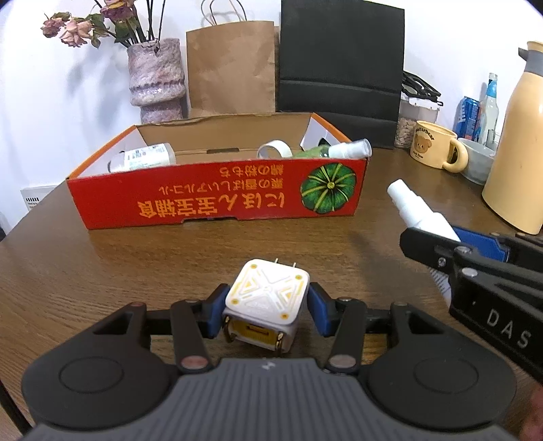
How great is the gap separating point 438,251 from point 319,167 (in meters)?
0.15

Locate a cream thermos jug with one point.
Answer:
(519, 142)

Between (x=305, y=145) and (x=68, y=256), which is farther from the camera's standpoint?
(x=305, y=145)

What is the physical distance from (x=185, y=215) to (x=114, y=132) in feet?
1.94

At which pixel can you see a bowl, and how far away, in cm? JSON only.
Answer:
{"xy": [479, 163], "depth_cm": 35.3}

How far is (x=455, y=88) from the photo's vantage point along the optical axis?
477 millimetres

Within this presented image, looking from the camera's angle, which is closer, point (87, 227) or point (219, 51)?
point (87, 227)

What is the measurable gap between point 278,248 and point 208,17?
1.891ft

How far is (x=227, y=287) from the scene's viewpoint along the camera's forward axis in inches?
5.38

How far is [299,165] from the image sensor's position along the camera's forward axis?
0.764ft

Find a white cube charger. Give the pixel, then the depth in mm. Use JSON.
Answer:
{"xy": [266, 299], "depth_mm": 128}

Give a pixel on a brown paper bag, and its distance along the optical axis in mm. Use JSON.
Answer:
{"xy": [231, 68], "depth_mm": 465}

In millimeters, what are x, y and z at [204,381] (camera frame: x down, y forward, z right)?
(37, 51, -16)

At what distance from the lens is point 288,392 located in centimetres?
4.8

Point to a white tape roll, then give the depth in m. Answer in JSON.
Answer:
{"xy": [275, 149], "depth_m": 0.350}

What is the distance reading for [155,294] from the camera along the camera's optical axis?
0.19 m

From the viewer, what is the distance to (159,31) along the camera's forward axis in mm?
436

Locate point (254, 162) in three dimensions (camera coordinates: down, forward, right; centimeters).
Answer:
(-5.8, 22.7, -1.4)

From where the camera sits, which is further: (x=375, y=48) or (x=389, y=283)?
(x=375, y=48)

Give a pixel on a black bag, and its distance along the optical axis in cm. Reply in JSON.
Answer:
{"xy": [339, 58], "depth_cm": 40.2}

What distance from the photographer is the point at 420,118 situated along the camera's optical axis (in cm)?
45.6

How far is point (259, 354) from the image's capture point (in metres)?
0.15

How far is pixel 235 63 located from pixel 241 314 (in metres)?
0.52
